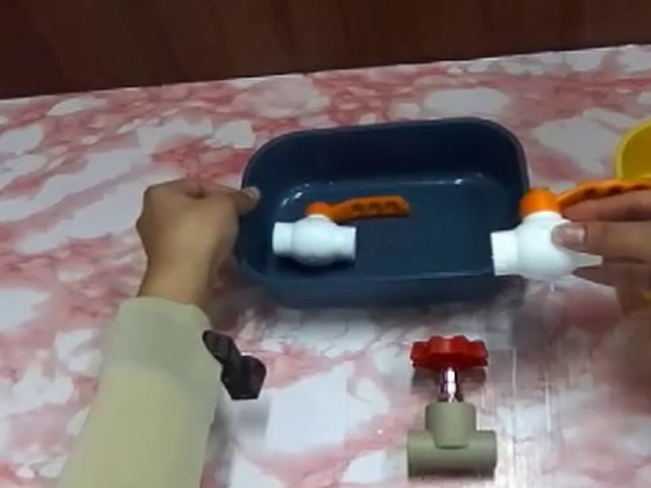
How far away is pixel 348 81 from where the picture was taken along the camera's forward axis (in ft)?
2.617

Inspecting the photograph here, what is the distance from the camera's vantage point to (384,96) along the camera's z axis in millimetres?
776

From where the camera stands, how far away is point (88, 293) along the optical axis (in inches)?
27.54

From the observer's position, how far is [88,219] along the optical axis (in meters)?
0.753

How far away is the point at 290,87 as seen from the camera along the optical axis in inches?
31.73

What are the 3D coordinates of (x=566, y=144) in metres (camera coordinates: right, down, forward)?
(0.229, -0.094, 0.700)

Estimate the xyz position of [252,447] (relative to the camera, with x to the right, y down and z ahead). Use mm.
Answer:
(-58, 162, 580)

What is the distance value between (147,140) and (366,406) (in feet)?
1.280

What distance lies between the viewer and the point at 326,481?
1.818ft

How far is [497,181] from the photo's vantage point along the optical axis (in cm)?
66.6

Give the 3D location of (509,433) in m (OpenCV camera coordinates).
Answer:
(0.140, 0.144, 0.550)

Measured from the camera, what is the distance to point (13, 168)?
2.667 ft

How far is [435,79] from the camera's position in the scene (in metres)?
0.779
